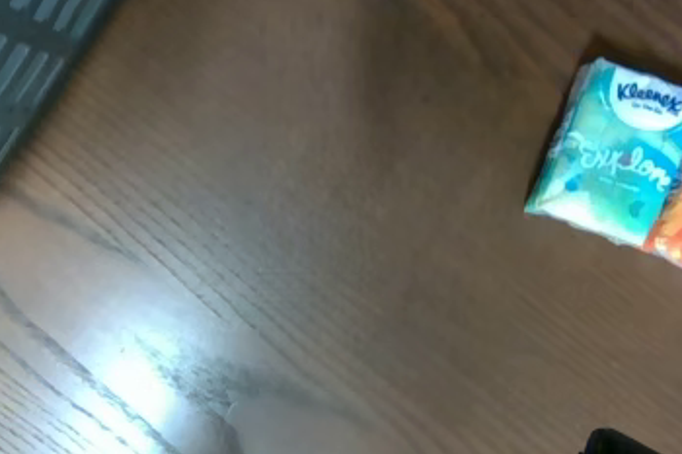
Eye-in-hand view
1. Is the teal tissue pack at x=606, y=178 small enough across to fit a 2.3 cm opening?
Nope
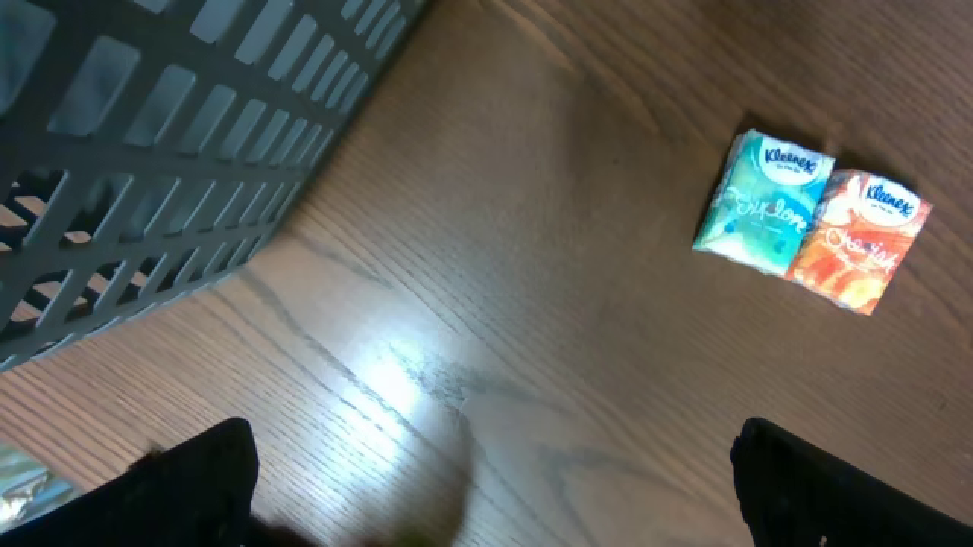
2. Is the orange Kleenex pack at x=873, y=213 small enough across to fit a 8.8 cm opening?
Yep
